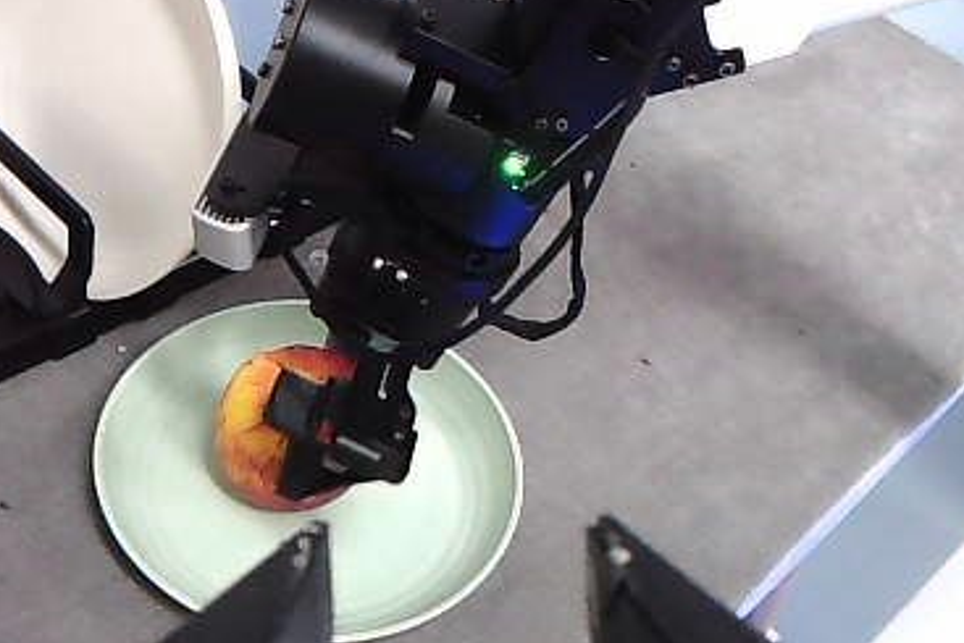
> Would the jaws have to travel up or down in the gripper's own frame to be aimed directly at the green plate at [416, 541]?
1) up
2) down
2
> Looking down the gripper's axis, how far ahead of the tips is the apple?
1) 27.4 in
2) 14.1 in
2
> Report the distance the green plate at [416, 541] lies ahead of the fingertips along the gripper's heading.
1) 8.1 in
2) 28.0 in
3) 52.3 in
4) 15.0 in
4
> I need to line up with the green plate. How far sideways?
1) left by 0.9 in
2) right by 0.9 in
1
